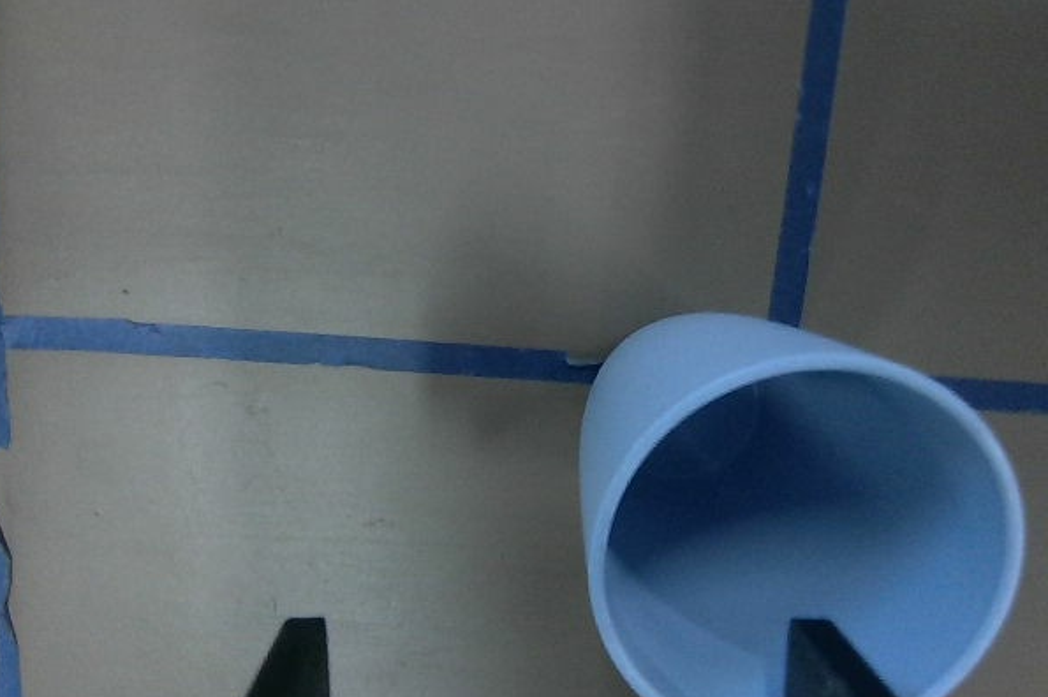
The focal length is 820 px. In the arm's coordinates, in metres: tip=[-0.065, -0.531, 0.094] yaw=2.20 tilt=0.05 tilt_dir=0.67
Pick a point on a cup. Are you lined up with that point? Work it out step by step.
Cup: at (775, 472)
Going straight down, the gripper lands at: (530, 484)
Offset right in the image ~ 0.070 m
Offset up in the image ~ 0.008 m
Image right, in the arm's axes = (cos(yaw), sin(yaw)) = (cos(2.20), sin(2.20)) = (-0.589, 0.808)
Image up, in the arm's axes = (-sin(yaw), cos(yaw)) = (-0.808, -0.589)
Move = offset right * image right + offset up * image up = 0.070 * (-0.589, 0.808) + 0.008 * (-0.808, -0.589) = (-0.048, 0.052) m
Target = tip + move = (-0.065, -0.531) + (-0.048, 0.052) = (-0.113, -0.479) m
Length of the move = sqrt((-0.048)**2 + 0.052**2) = 0.071 m
Lined up (within 0.02 m)? 0.071 >= 0.02, so no
